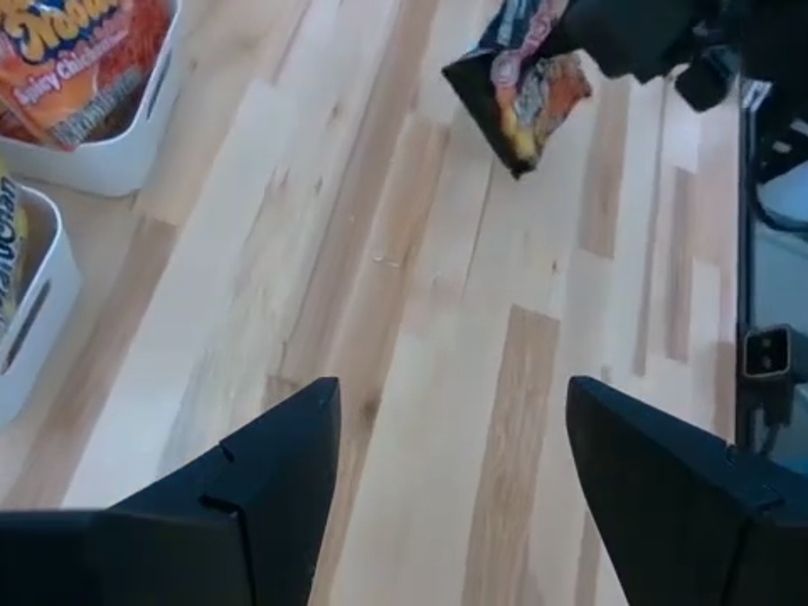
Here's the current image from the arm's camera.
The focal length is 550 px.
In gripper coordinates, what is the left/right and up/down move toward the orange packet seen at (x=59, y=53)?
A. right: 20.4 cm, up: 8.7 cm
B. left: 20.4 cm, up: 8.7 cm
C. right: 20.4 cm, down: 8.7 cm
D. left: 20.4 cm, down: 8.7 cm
B
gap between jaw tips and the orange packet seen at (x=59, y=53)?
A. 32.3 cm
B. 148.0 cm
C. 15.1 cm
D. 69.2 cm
A
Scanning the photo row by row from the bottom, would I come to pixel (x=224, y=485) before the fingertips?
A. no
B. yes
B
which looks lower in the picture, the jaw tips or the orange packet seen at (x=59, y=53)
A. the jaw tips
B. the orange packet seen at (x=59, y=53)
A
